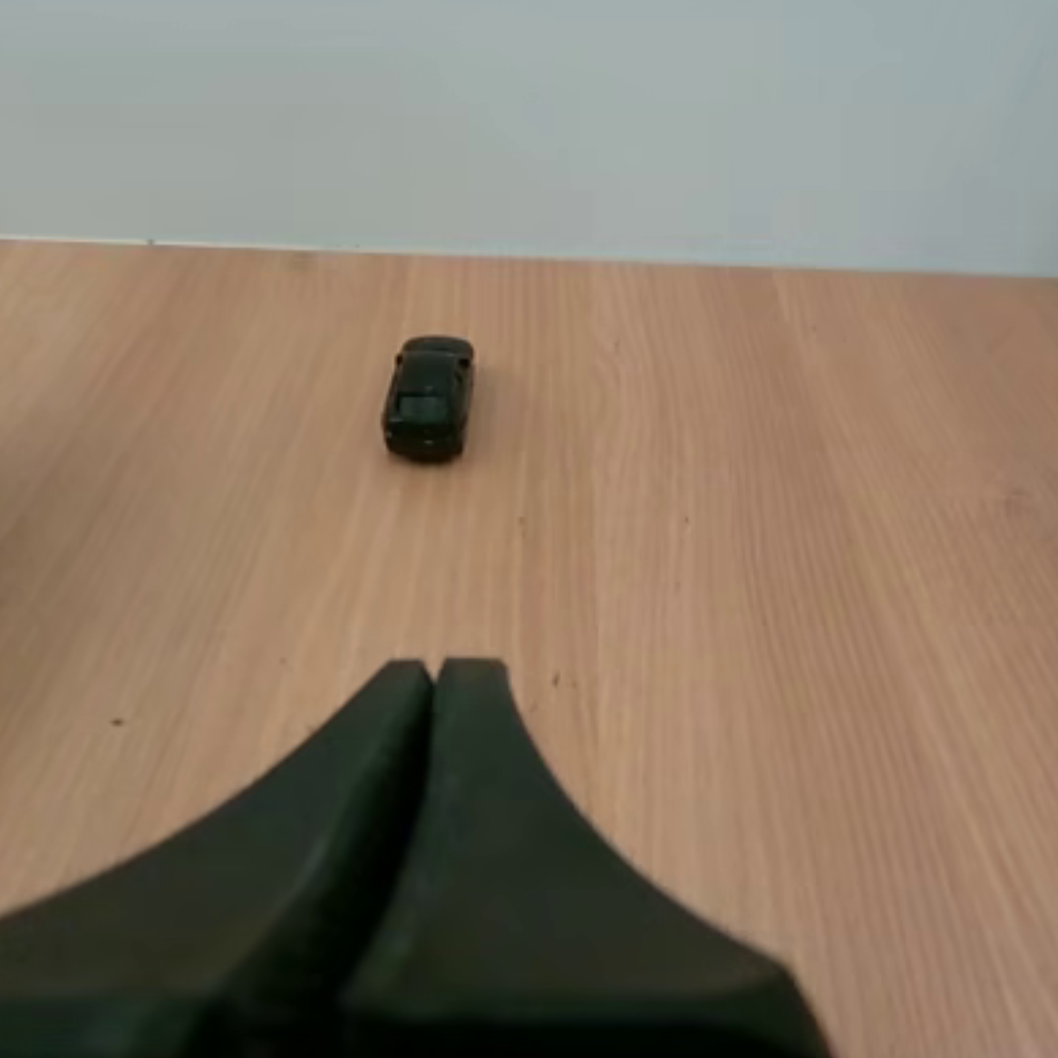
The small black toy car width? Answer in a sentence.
A grasp on the small black toy car requires a jaw opening of about 27 mm.
